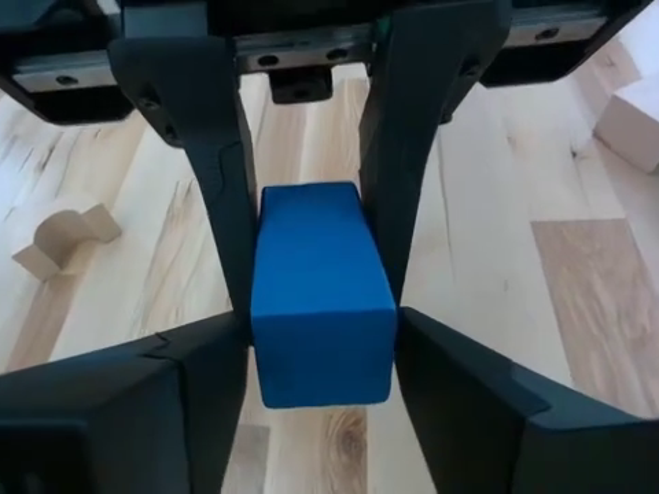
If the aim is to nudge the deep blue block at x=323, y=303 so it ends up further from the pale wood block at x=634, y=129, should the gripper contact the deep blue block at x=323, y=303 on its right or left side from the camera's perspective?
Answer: right
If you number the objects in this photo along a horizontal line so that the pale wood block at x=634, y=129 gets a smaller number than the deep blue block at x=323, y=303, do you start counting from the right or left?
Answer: right
